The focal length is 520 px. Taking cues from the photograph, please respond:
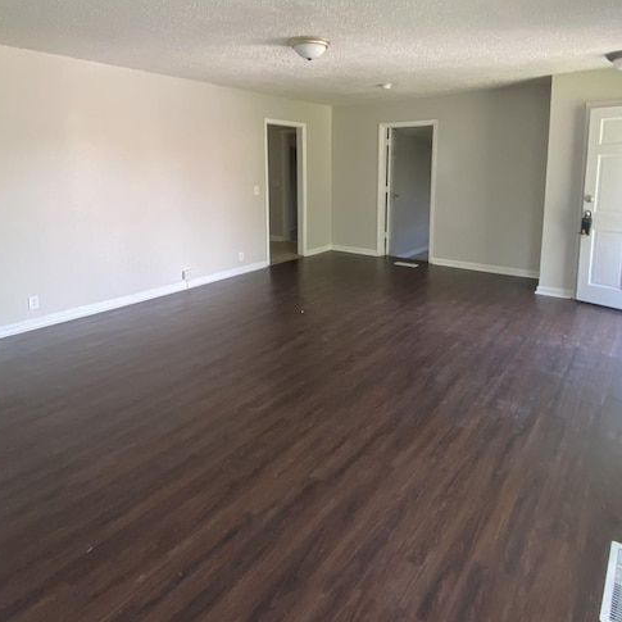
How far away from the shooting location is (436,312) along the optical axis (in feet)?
17.5

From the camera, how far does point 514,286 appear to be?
20.8 feet

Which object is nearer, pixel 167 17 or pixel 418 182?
pixel 167 17

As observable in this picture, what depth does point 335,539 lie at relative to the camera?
2159mm

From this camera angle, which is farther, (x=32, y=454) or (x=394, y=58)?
(x=394, y=58)

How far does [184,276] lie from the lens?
6.45 metres

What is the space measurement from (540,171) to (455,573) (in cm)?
575

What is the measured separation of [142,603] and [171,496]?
633mm

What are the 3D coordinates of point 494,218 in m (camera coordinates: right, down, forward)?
(2.49, -1.25, 6.96)

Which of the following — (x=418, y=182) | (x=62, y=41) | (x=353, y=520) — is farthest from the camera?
(x=418, y=182)

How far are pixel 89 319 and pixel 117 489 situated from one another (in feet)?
10.0

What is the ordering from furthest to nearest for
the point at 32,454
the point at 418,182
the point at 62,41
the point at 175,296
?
the point at 418,182, the point at 175,296, the point at 62,41, the point at 32,454

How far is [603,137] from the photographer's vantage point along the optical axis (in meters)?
5.01

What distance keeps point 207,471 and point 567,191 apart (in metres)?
4.93

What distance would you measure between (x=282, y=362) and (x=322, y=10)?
8.06 ft

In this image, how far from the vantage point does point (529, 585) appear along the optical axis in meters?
1.89

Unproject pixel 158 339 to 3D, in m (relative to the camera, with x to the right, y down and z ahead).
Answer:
(-1.34, 0.25, 4.69)

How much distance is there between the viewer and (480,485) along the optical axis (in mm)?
2486

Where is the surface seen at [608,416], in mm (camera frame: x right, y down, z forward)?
(1821, 643, 3125)

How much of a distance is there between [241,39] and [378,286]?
3.31 m

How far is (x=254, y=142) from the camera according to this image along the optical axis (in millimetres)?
7094

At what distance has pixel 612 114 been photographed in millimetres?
4926

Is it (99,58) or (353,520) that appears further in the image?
(99,58)
